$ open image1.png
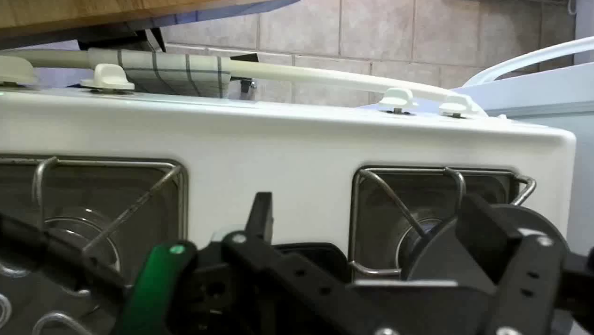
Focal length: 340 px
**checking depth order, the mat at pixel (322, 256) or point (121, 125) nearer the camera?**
In the comparison between the mat at pixel (322, 256) and point (121, 125), the closer to the camera is point (121, 125).

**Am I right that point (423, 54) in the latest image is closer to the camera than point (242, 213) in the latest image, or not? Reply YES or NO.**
NO

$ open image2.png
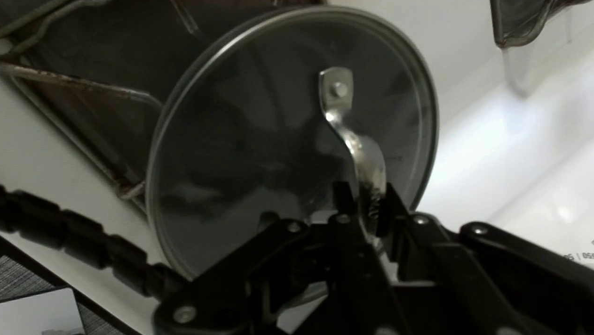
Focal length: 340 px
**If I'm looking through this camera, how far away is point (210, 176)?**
Seen from the camera, point (210, 176) lies at a depth of 7.3 inches.

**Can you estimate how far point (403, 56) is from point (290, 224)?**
Between point (290, 224) and point (403, 56), the distance is 4.7 inches.

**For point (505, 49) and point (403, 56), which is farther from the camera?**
Out of point (505, 49) and point (403, 56), the one further from the camera is point (505, 49).

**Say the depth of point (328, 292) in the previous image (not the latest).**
Measured from the camera, point (328, 292) in the previous image (not the latest) is 3.3 inches away.

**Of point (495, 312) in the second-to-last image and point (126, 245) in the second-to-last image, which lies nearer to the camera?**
The nearer to the camera, of point (495, 312) in the second-to-last image and point (126, 245) in the second-to-last image, is point (495, 312) in the second-to-last image.

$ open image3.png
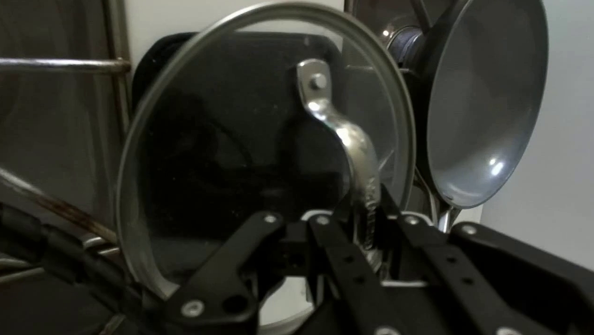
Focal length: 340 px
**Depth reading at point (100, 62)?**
Point (100, 62) lies at roughly 7.8 inches from the camera.

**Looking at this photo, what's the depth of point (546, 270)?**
Point (546, 270) sits 3.8 inches from the camera.

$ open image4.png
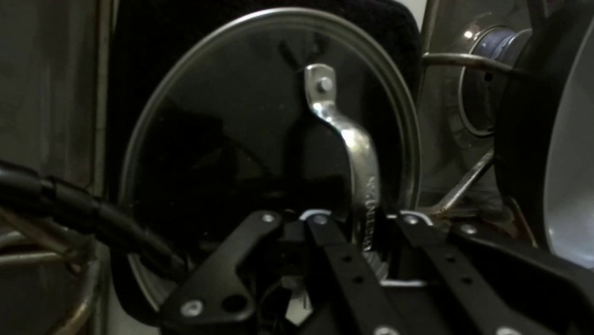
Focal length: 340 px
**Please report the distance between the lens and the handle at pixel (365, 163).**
In this image, the depth of the handle at pixel (365, 163) is roughly 5.7 inches.

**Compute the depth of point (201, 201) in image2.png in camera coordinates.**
The camera is separated from point (201, 201) in image2.png by 7.4 inches.

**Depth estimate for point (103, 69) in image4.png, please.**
The z-distance from the camera to point (103, 69) in image4.png is 5.5 inches.

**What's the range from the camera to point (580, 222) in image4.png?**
The camera sees point (580, 222) in image4.png at a depth of 10.3 inches.

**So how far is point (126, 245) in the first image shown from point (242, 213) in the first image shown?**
A string stretched from point (126, 245) in the first image shown to point (242, 213) in the first image shown would measure 4.4 inches.

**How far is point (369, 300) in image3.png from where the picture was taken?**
Relative to the camera, point (369, 300) in image3.png sits at a depth of 3.1 inches.

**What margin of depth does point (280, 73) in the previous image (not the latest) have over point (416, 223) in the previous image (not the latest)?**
The distance from the camera to point (280, 73) in the previous image (not the latest) exceeds that to point (416, 223) in the previous image (not the latest) by 1.5 inches.

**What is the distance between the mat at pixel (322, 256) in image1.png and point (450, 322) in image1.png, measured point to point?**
From the mat at pixel (322, 256) in image1.png to point (450, 322) in image1.png it is 11.2 inches.

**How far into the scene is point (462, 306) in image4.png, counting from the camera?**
In camera coordinates, point (462, 306) in image4.png has a depth of 3.2 inches.

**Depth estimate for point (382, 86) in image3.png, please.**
The depth of point (382, 86) in image3.png is 7.2 inches.

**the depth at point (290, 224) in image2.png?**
The range from the camera to point (290, 224) in image2.png is 4.8 inches.

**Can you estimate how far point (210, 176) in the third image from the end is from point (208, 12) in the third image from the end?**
The real-world distance between point (208, 12) in the third image from the end and point (210, 176) in the third image from the end is approximately 5.3 inches.

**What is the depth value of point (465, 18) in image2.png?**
Judging by eye, point (465, 18) in image2.png is 13.6 inches from the camera.

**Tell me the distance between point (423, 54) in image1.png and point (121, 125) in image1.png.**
Point (423, 54) in image1.png and point (121, 125) in image1.png are 69.5 inches apart.

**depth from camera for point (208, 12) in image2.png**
Point (208, 12) in image2.png sits 9.9 inches from the camera.

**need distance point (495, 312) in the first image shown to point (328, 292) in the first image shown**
The Euclidean distance from point (495, 312) in the first image shown to point (328, 292) in the first image shown measures 1.4 inches.

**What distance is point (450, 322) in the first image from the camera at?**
Measured from the camera, point (450, 322) in the first image is 3.2 inches away.

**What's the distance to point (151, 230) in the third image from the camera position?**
Relative to the camera, point (151, 230) in the third image sits at a depth of 6.3 inches.

